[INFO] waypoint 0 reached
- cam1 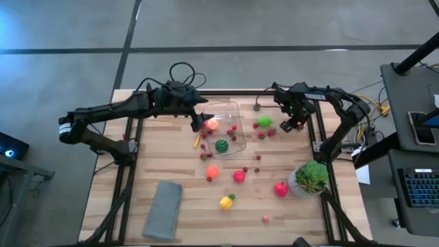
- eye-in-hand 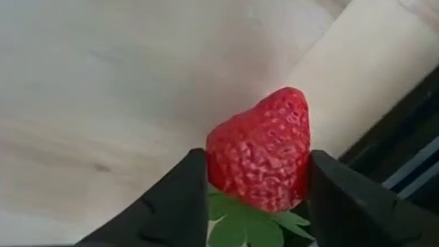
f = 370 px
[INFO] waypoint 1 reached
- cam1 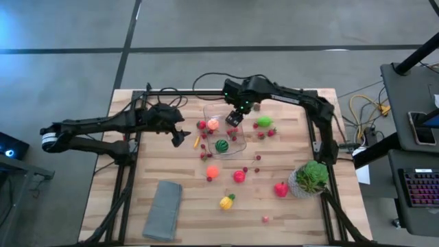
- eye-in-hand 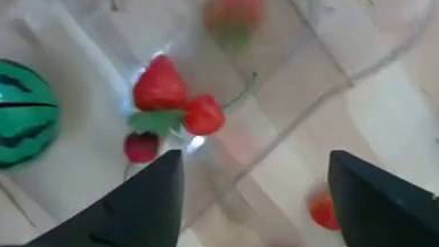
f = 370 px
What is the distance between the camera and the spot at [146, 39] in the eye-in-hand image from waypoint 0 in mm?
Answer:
101 mm
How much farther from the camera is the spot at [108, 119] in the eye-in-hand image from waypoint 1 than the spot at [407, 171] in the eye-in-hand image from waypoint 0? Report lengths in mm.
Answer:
112 mm
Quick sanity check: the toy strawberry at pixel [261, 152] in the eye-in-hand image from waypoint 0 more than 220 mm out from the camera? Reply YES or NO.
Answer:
NO
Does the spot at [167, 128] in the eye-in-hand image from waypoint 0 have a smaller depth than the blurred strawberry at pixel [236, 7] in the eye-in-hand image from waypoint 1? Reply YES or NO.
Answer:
YES
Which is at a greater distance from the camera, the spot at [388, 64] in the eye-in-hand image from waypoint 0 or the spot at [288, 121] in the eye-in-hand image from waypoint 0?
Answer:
the spot at [388, 64] in the eye-in-hand image from waypoint 0
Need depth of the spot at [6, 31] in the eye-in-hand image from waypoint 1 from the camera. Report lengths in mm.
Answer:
235 mm
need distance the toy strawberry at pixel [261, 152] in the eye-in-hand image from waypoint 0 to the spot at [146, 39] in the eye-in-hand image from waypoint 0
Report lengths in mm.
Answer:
43 mm
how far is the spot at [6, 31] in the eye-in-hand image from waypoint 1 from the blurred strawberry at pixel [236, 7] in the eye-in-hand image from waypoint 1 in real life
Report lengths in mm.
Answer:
146 mm
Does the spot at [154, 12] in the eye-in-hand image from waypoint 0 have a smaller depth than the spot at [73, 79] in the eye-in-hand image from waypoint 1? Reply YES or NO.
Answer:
YES
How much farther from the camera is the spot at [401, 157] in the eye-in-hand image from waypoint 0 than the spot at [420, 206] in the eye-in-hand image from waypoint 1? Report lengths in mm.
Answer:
62 mm
